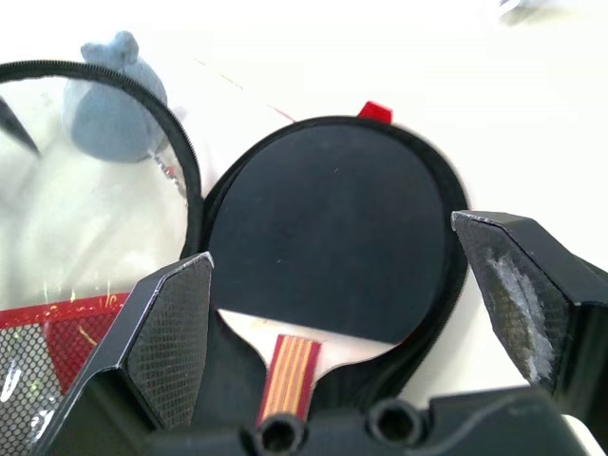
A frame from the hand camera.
Question: Is the spot at pixel 288,81 at a shallower depth than the spot at pixel 91,275?
Answer: No

Question: Calculate the distance from the spot at pixel 368,128 to the spot at pixel 288,81. I need it in cm. No need to be exact.
Answer: 9 cm

Question: Distance, the spot at pixel 40,295 to the spot at pixel 148,71? I need it in cm. No need to be exact.
Answer: 16 cm

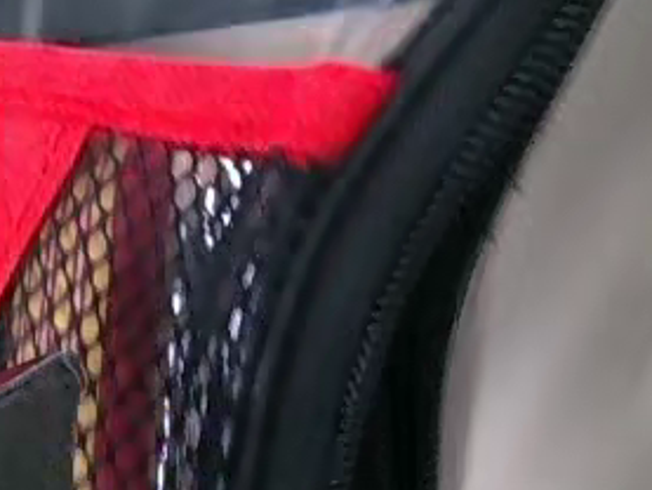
Question: Is the spot at pixel 453,462 at a shallower depth than the spot at pixel 514,133?
Answer: No

Question: Calculate the distance from the spot at pixel 88,340 to the spot at pixel 514,133. I need it in cm. No need to be exact.
Answer: 6 cm

Question: Distance, the spot at pixel 415,272 to the spot at pixel 36,458? I need it in cm. No need to be exact.
Answer: 4 cm

